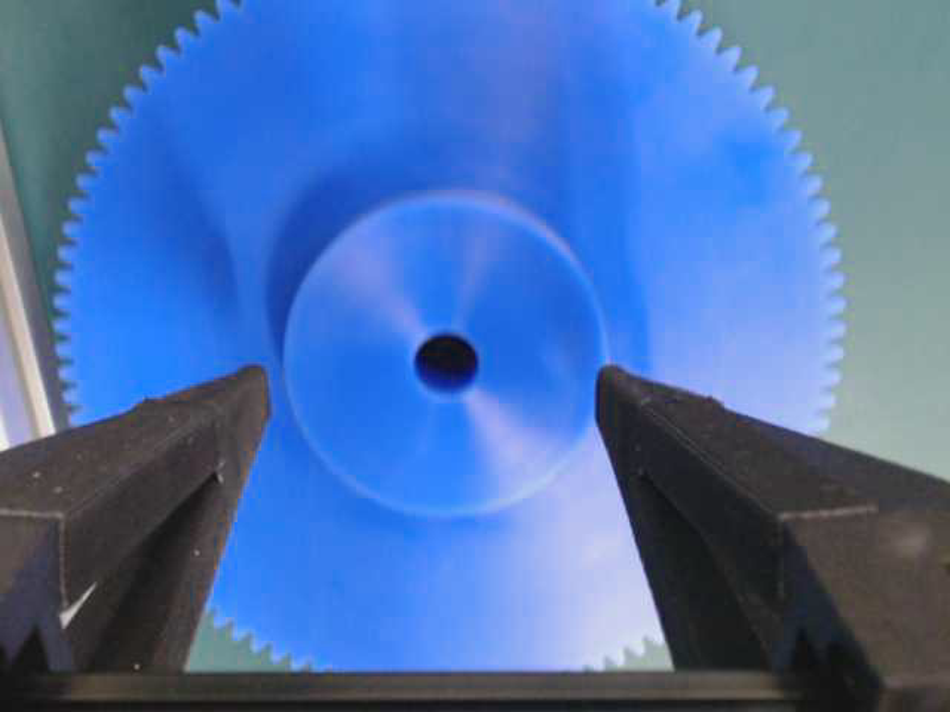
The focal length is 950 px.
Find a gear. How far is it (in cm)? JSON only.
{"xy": [431, 208], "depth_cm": 16.3}
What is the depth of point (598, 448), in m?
0.177
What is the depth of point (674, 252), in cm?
16.9
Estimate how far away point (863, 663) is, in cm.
8.0
